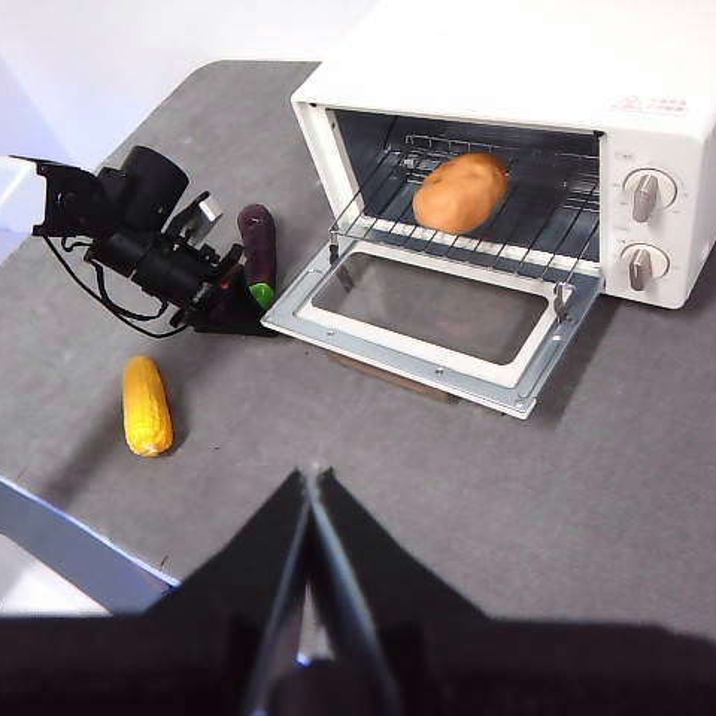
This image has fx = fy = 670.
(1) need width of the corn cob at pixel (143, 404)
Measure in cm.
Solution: 4.4 cm
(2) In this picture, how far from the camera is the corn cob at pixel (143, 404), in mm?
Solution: 683 mm
